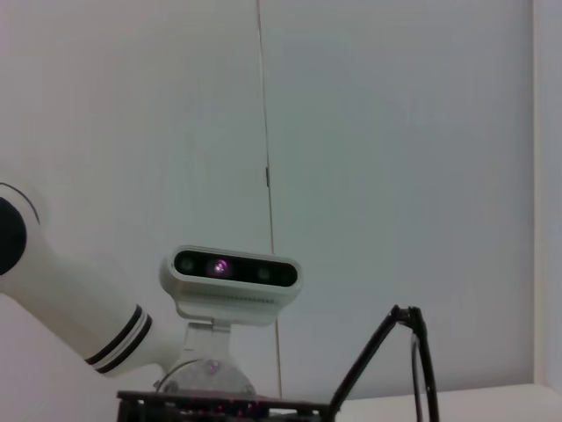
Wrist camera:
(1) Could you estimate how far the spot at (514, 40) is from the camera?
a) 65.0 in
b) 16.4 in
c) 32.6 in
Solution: c
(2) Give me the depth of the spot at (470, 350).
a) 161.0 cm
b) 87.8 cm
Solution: b
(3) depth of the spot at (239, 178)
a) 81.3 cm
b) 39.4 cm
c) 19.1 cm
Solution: a
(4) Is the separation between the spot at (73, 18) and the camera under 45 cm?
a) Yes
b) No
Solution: b
